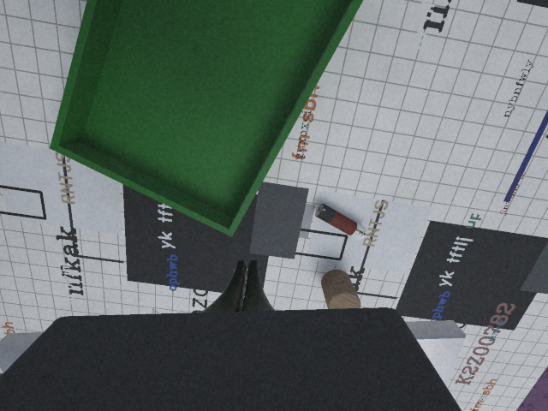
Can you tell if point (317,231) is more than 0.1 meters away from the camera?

Yep

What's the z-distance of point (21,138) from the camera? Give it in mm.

Approximately 224 millimeters

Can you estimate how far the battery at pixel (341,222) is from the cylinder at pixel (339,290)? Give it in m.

Approximately 0.064 meters

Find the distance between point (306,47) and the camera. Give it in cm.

Approximately 19.8 centimeters

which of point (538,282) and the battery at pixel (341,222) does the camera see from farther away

Point (538,282)

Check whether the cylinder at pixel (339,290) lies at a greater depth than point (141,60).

Yep

